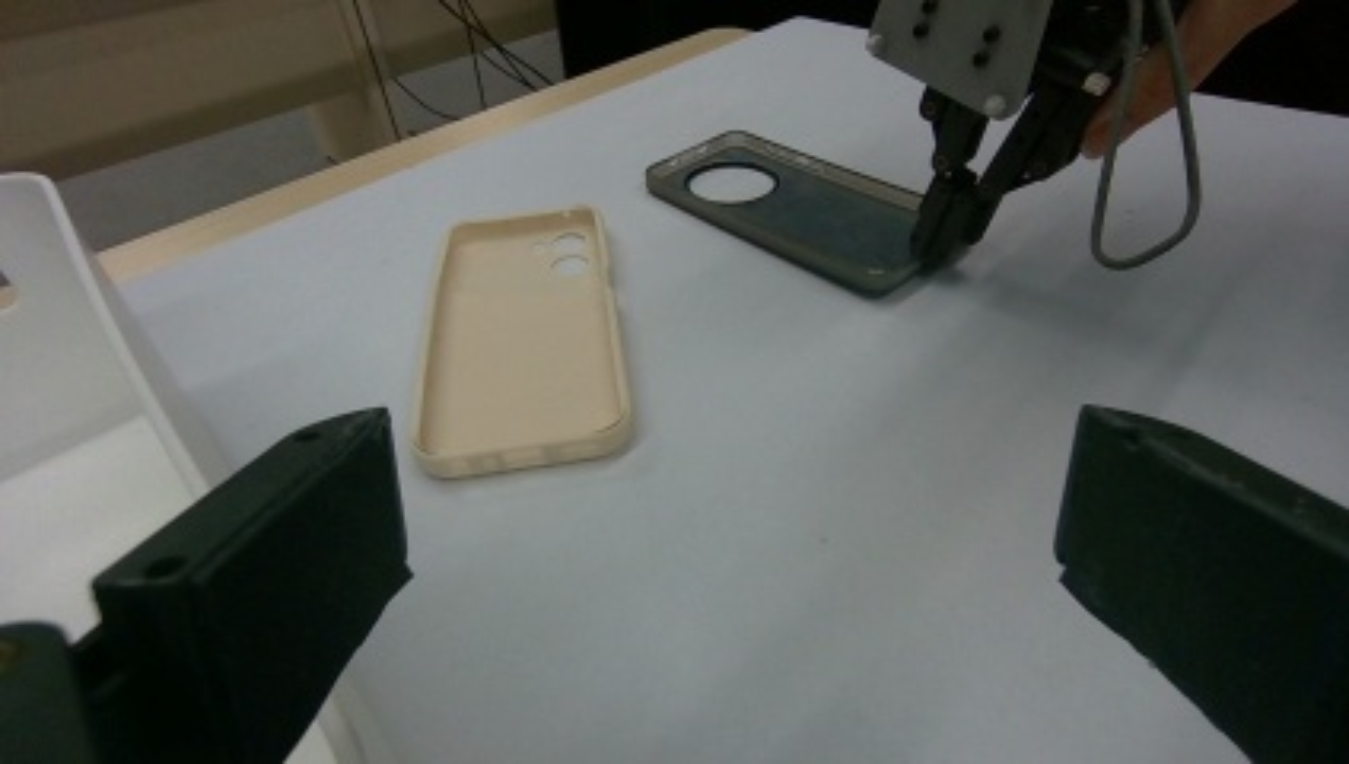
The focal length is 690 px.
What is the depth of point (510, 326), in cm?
31.0
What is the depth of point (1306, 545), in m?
0.062
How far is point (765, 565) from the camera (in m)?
0.215
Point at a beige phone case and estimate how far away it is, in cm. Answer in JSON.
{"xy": [523, 405], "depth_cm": 27.2}
